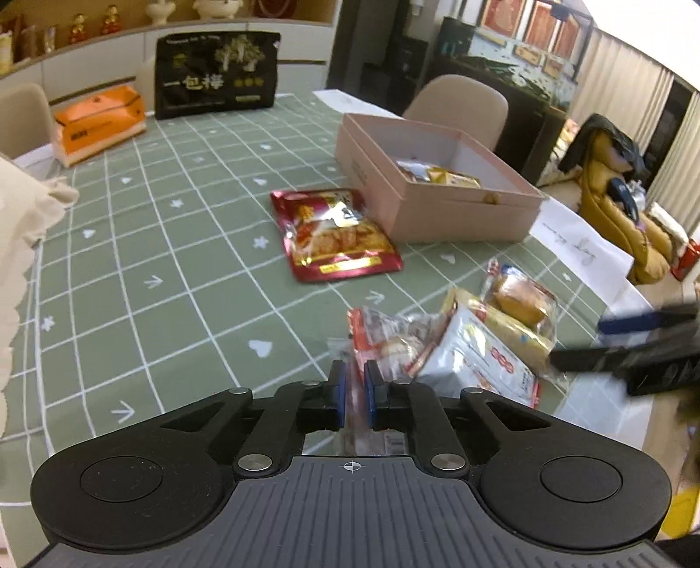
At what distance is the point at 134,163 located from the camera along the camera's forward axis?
13.33 inches

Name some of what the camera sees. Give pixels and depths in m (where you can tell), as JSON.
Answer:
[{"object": "clear red-trimmed snack packet", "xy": [386, 336]}, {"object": "bun packet", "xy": [519, 297], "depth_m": 0.258}, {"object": "pink box", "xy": [437, 209], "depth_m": 0.293}, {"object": "cream cloth bag", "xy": [21, 227]}, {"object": "red chips bag", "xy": [334, 233], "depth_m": 0.282}, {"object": "orange tissue box", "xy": [99, 120], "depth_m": 0.324}]

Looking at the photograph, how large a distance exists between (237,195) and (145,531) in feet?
1.06

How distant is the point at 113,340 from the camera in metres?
0.18

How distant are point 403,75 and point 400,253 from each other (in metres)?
2.27

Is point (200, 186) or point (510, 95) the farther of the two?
point (510, 95)

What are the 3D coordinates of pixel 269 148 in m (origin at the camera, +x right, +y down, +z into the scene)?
(-0.111, -0.190, 0.411)

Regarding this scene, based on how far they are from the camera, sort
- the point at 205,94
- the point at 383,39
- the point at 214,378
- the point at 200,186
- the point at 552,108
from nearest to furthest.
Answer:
the point at 214,378 → the point at 200,186 → the point at 205,94 → the point at 552,108 → the point at 383,39

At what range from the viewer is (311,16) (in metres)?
1.18

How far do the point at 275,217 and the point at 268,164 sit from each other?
119 mm

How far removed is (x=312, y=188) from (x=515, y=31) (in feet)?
10.90

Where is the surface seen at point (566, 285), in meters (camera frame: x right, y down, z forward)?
(0.256, -0.002, 0.327)

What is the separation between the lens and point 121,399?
153mm

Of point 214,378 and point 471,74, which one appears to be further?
point 471,74

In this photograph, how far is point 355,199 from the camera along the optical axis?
328mm

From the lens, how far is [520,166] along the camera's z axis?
1.83 m

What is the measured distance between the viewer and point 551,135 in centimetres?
172.6

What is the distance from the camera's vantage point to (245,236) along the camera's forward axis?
27.5 centimetres
